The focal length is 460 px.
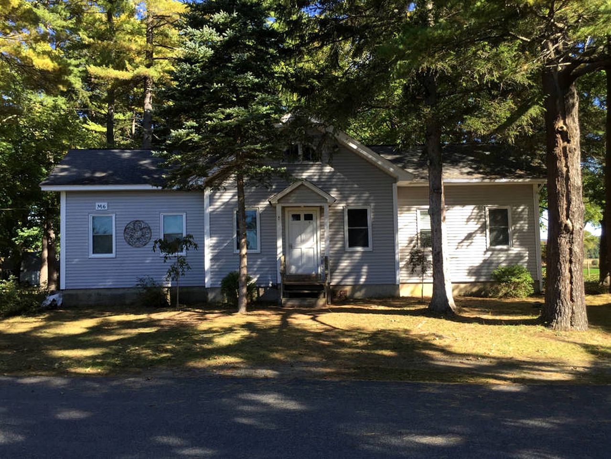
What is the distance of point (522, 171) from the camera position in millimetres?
14734

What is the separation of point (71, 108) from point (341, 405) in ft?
66.6

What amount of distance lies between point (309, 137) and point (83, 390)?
26.2 ft

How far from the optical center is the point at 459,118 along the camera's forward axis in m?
10.5

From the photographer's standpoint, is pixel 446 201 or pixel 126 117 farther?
pixel 126 117

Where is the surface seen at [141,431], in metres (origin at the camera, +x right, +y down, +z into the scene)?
(-1.56, 1.92, 4.37)

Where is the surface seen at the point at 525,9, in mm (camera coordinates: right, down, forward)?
(3456, -3444, 7219)

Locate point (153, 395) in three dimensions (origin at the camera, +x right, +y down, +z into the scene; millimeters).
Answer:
(-1875, 2044, 5680)

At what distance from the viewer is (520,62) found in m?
8.76

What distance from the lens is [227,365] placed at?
7320mm

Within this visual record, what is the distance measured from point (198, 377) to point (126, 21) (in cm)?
1914

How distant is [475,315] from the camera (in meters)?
11.0

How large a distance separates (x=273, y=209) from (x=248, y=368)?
7.75m

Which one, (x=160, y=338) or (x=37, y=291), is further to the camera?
(x=37, y=291)

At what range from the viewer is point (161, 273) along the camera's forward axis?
14.4 metres

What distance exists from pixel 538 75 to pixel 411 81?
114 inches

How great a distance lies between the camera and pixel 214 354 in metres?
7.96

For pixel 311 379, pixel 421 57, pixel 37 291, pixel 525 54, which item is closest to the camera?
pixel 311 379

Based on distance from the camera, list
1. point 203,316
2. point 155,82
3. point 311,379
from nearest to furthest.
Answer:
1. point 311,379
2. point 203,316
3. point 155,82

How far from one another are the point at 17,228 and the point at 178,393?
1684cm

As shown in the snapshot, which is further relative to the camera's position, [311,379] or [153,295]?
[153,295]

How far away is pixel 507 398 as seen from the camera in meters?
5.45

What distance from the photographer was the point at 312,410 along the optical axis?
501cm
